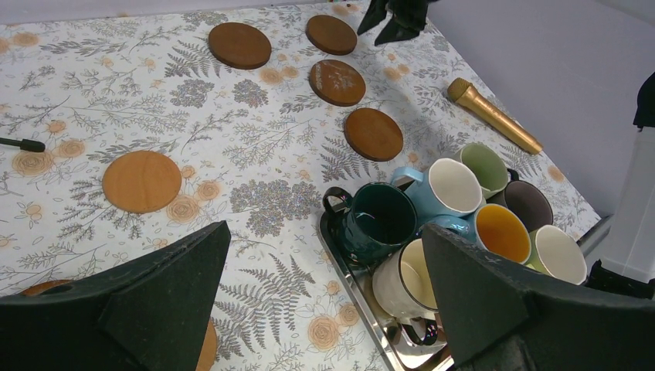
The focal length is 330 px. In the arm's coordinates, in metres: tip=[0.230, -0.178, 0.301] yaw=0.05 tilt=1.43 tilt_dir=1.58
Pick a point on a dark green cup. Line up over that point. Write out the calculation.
Dark green cup: pixel (378, 224)
Spot straight below the gripper: (251, 329)
Error right in the image ≈ 0.164 m
Error up in the image ≈ 0.149 m
Image right, in the arm's axes = (cos(yaw), sin(yaw)) = (cos(0.05), sin(0.05)) = (0.999, 0.050)
Image up, in the arm's axes = (-sin(yaw), cos(yaw)) = (-0.050, 0.999)
Move = error right × image right + error up × image up = 0.164 × (0.999, 0.050) + 0.149 × (-0.050, 0.999) = (0.156, 0.157) m
Target = tip + move = (0.230, -0.178) + (0.156, 0.157) = (0.386, -0.021) m
Distance to move = √(0.156² + 0.157²) = 0.221 m
Already lined up (within 0.02 m)? 0.221 ≥ 0.02, so no
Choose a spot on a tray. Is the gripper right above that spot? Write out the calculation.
Tray: pixel (405, 355)
Spot straight below the gripper: (251, 329)
Error right in the image ≈ 0.196 m
Error up in the image ≈ -0.023 m
Image right, in the arm's axes = (cos(yaw), sin(yaw)) = (cos(0.05), sin(0.05)) = (0.999, 0.050)
Image up, in the arm's axes = (-sin(yaw), cos(yaw)) = (-0.050, 0.999)
Move = error right × image right + error up × image up = 0.196 × (0.999, 0.050) + (-0.023) × (-0.050, 0.999) = (0.197, -0.013) m
Target = tip + move = (0.230, -0.178) + (0.197, -0.013) = (0.427, -0.191) m
Distance to move = √(0.197² + (-0.013)²) = 0.197 m
Lined up (within 0.02 m)? 0.197 ≥ 0.02, so no
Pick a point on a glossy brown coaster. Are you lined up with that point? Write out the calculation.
Glossy brown coaster: pixel (142, 179)
Spot straight below the gripper: (251, 329)
Error right in the image ≈ -0.161 m
Error up in the image ≈ 0.170 m
Image right, in the arm's axes = (cos(yaw), sin(yaw)) = (cos(0.05), sin(0.05)) = (0.999, 0.050)
Image up, in the arm's axes = (-sin(yaw), cos(yaw)) = (-0.050, 0.999)
Move = error right × image right + error up × image up = -0.161 × (0.999, 0.050) + 0.170 × (-0.050, 0.999) = (-0.169, 0.162) m
Target = tip + move = (0.230, -0.178) + (-0.169, 0.162) = (0.061, -0.016) m
Distance to move = √((-0.169)² + 0.162²) = 0.234 m
Lined up (within 0.02 m)? 0.234 ≥ 0.02, so no
